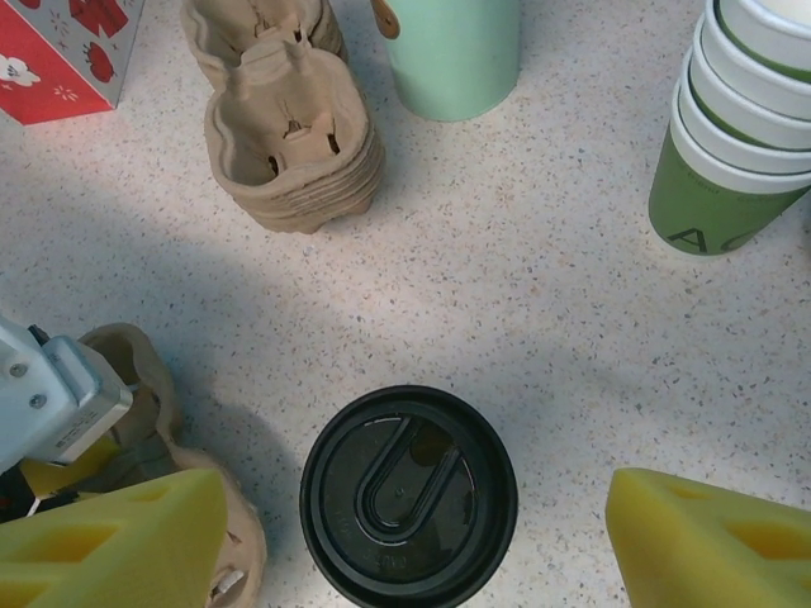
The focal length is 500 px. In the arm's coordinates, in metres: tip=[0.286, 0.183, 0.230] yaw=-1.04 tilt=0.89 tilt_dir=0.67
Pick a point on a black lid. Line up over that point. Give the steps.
Black lid: pixel (409, 493)
Going straight down, the gripper lands at: (460, 509)
Offset right in the picture ~ -0.019 m
Offset up in the picture ~ 0.007 m
Picture right, in the arm's axes = (cos(yaw), sin(yaw)) = (cos(-1.04), sin(-1.04)) = (0.506, -0.862)
Picture up, in the arm's axes = (-sin(yaw), cos(yaw)) = (0.862, 0.506)
Move = offset right * picture right + offset up * picture up = -0.019 * (0.506, -0.862) + 0.007 * (0.862, 0.506) = (-0.004, 0.020) m
New position = tip + move = (0.286, 0.183) + (-0.004, 0.020) = (0.282, 0.203) m
Length of the move = sqrt((-0.004)**2 + 0.020**2) = 0.02040 m
Lined up already (within 0.02 m)? 0.02040 >= 0.02, so no
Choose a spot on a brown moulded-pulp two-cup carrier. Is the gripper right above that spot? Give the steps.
Brown moulded-pulp two-cup carrier: pixel (297, 152)
Going straight down, the gripper lands at: (460, 509)
Offset right in the picture ~ -0.109 m
Offset up in the picture ~ 0.238 m
Picture right, in the arm's axes = (cos(yaw), sin(yaw)) = (cos(-1.04), sin(-1.04)) = (0.506, -0.862)
Picture up, in the arm's axes = (-sin(yaw), cos(yaw)) = (0.862, 0.506)
Move = offset right * picture right + offset up * picture up = -0.109 * (0.506, -0.862) + 0.238 * (0.862, 0.506) = (0.150, 0.214) m
New position = tip + move = (0.286, 0.183) + (0.150, 0.214) = (0.436, 0.397) m
Length of the move = sqrt(0.150**2 + 0.214**2) = 0.261 m
Lined up (within 0.02 m)? 0.261 >= 0.02, so no
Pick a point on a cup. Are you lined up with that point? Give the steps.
Cup: pixel (454, 50)
Going straight down, the gripper lands at: (460, 509)
Offset right in the picture ~ 0.007 m
Offset up in the picture ~ 0.296 m
Picture right, in the arm's axes = (cos(yaw), sin(yaw)) = (cos(-1.04), sin(-1.04)) = (0.506, -0.862)
Picture up, in the arm's axes = (-sin(yaw), cos(yaw)) = (0.862, 0.506)
Move = offset right * picture right + offset up * picture up = 0.007 * (0.506, -0.862) + 0.296 * (0.862, 0.506) = (0.259, 0.144) m
New position = tip + move = (0.286, 0.183) + (0.259, 0.144) = (0.545, 0.327) m
Length of the move = sqrt(0.259**2 + 0.144**2) = 0.296 m
Lined up (within 0.02 m)? 0.296 >= 0.02, so no
